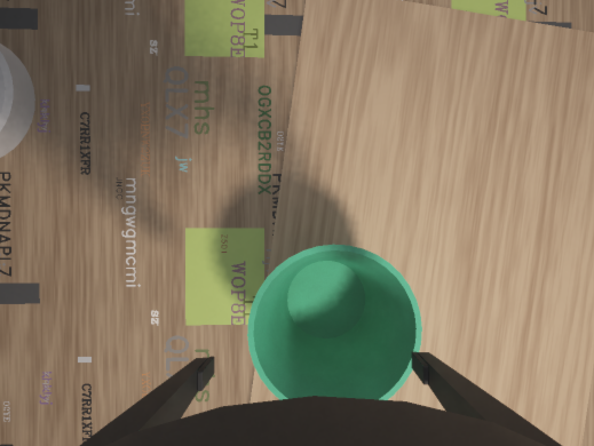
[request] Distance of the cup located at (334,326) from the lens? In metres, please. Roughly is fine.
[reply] Approximately 0.27 metres
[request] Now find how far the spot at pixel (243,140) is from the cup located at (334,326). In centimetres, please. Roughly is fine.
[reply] Approximately 15 centimetres
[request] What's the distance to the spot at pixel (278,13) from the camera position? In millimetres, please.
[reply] Approximately 276 millimetres
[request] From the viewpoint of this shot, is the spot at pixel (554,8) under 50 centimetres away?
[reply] Yes
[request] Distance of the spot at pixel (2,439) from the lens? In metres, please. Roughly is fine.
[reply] Approximately 0.28 metres
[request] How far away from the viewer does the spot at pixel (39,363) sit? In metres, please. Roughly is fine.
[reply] Approximately 0.28 metres
